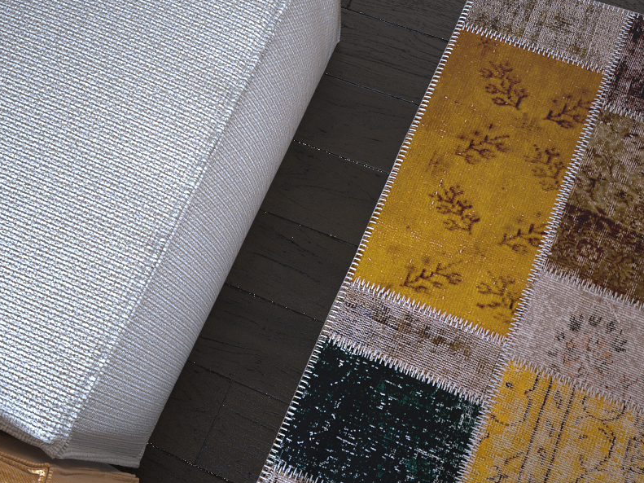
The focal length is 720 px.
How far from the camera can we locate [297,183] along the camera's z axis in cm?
132

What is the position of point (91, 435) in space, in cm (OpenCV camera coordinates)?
(-30, 25, 93)

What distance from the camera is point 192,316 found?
1062mm

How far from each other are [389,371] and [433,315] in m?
0.12

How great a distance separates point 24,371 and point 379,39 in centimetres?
91

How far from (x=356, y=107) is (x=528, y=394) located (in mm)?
603

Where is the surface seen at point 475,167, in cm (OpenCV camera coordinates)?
(27, -13, 130)

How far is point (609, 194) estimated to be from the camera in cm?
127

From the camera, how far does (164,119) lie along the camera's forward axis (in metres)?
0.97

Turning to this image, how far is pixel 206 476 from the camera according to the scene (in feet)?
3.78

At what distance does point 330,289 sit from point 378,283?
9cm

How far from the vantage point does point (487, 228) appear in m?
1.26

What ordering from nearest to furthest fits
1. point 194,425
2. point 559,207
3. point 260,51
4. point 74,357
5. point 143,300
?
1. point 74,357
2. point 143,300
3. point 260,51
4. point 194,425
5. point 559,207

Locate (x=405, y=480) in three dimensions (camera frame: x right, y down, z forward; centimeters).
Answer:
(13, 38, 113)

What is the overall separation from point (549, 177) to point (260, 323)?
0.57 metres

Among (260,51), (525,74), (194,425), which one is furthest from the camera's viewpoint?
(525,74)

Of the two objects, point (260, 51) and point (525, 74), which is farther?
point (525, 74)

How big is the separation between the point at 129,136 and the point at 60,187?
11cm

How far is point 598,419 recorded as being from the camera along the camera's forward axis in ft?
3.75

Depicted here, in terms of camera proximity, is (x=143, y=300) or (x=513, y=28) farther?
(x=513, y=28)

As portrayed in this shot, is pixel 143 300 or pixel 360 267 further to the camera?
pixel 360 267

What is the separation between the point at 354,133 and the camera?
4.43 ft

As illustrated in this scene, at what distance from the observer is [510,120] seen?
133 centimetres
